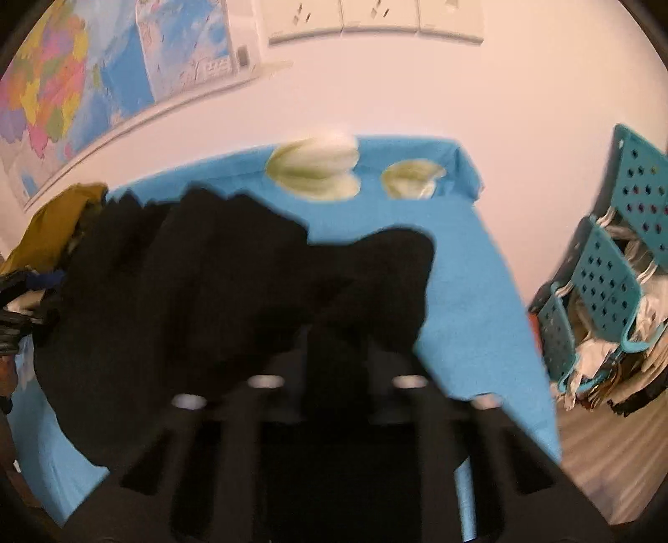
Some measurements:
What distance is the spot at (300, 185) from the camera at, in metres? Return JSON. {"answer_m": 0.337}
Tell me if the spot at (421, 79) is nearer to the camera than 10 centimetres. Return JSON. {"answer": false}
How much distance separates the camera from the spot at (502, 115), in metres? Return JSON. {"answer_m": 0.256}
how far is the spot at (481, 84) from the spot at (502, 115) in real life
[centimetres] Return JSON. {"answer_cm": 5.6}
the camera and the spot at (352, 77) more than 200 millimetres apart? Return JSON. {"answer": true}
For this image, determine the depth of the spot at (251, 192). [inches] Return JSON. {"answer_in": 13.5}
